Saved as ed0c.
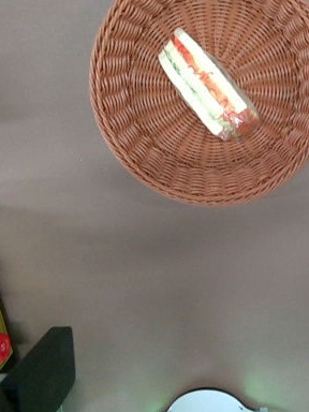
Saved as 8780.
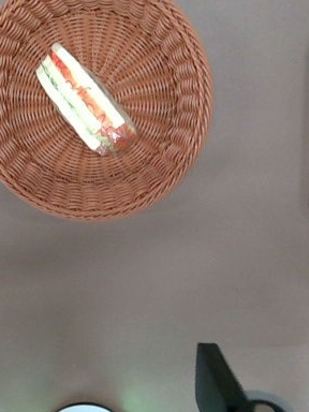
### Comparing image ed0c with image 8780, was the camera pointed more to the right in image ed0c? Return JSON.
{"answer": "no"}

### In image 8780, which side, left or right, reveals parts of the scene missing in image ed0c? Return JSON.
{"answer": "right"}

